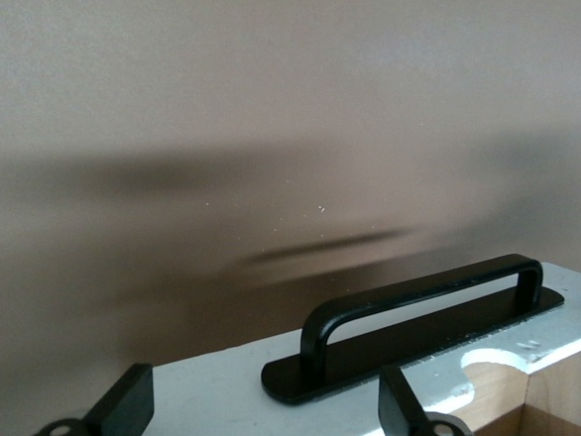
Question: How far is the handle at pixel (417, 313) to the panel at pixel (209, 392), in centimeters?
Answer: About 12.8cm apart.

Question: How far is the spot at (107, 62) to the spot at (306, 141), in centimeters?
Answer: About 15.4cm apart.

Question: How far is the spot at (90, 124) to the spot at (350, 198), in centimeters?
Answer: About 21.7cm apart.

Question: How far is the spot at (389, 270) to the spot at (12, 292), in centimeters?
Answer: About 32.4cm apart.

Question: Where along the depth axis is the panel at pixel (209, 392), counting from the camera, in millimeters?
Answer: 177mm, roughly.

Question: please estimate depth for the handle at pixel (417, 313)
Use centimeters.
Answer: It's roughly 22.9cm from the lens.

